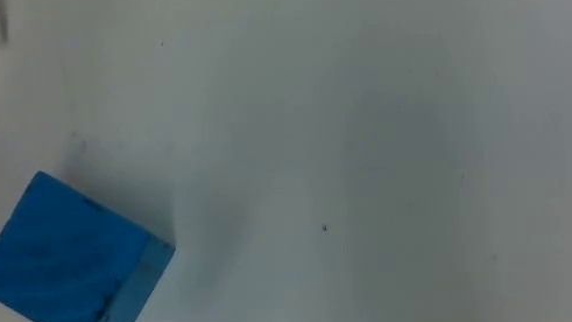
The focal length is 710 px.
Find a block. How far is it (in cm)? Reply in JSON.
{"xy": [70, 264], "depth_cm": 26.1}
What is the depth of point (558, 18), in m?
0.317
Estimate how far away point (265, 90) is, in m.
0.317
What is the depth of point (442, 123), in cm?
31.3
